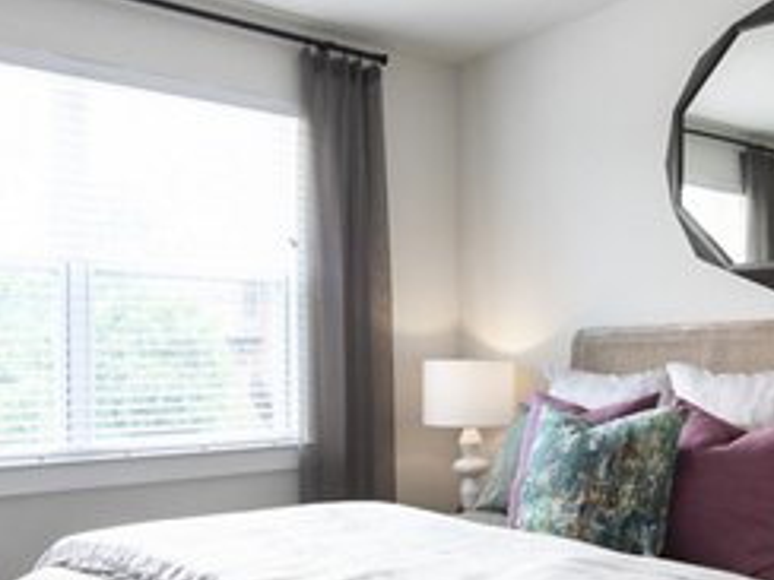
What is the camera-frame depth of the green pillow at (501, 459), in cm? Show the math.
Edge pixels: (524, 403), (498, 515)
Actual size parallel to the image plane ≈ 38.7 cm
Size in the image = sqrt((524 - 498)^2 + (515 - 403)^2) = 115 px
Focal length ≈ 910 px
Depth = focal length * actual size / size in the image = 910 * 38.7 / 115 = 306.2 cm
